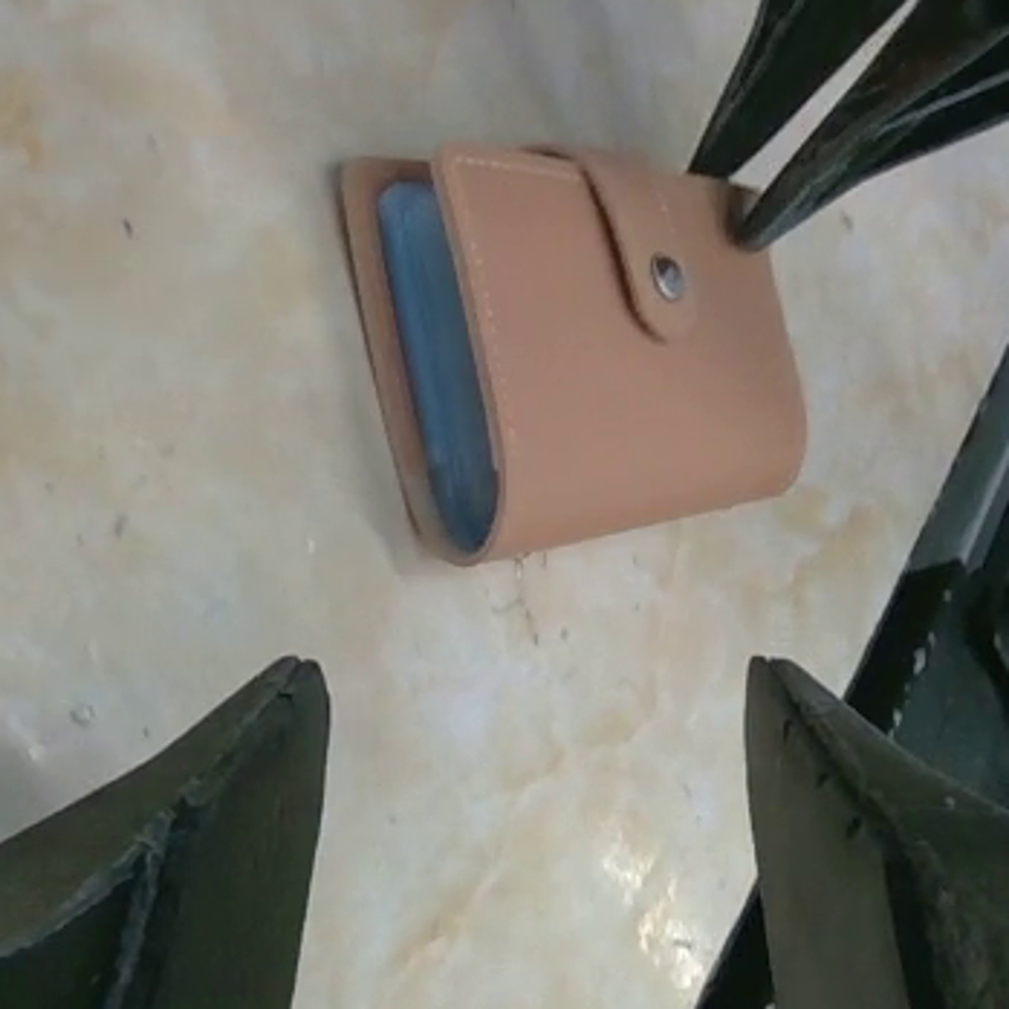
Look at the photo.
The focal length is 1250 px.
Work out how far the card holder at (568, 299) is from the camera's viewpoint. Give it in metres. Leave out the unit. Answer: 0.23
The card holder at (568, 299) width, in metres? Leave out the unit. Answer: 0.07
